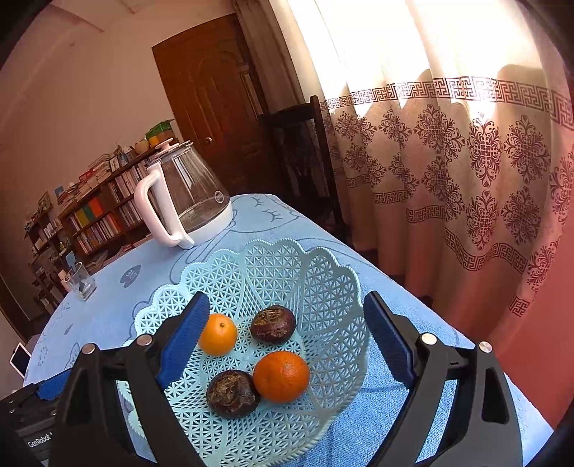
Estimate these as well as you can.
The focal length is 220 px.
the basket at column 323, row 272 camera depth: 7in
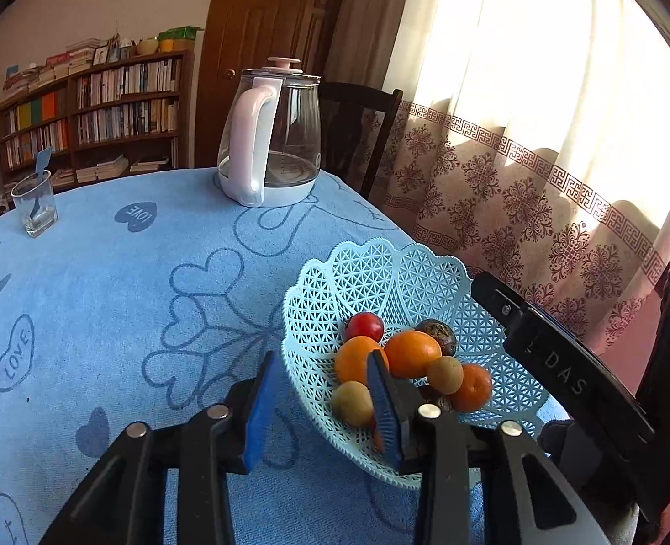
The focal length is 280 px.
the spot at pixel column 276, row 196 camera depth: 14in
